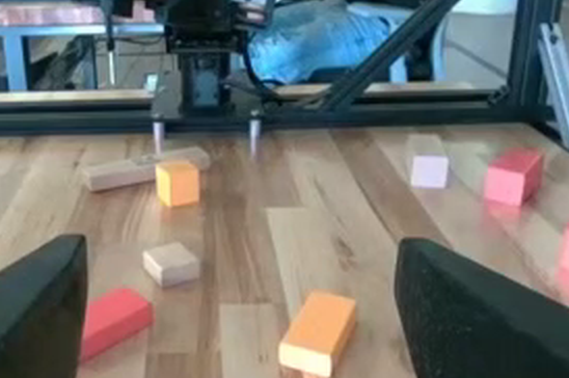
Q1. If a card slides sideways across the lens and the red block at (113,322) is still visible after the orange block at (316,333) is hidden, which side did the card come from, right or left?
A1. right

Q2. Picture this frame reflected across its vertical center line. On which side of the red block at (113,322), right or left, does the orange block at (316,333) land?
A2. left

